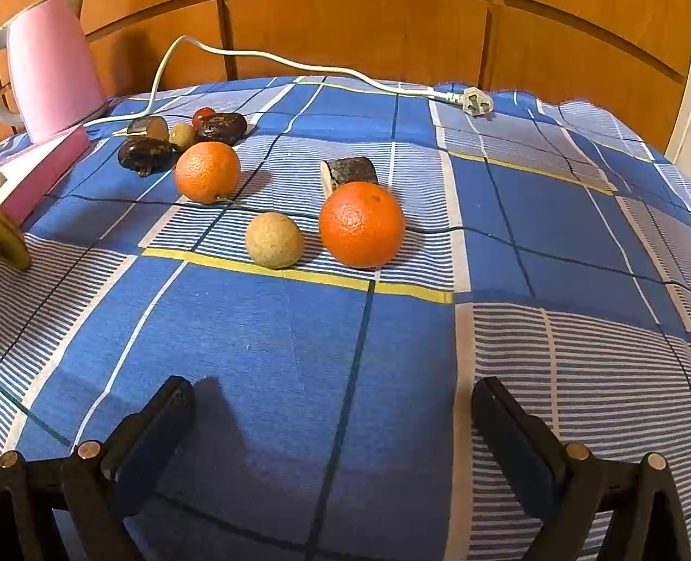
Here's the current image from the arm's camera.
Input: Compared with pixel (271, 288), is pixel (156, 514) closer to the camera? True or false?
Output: True
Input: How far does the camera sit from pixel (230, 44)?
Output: 404 mm
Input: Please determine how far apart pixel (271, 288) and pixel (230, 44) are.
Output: 474 mm
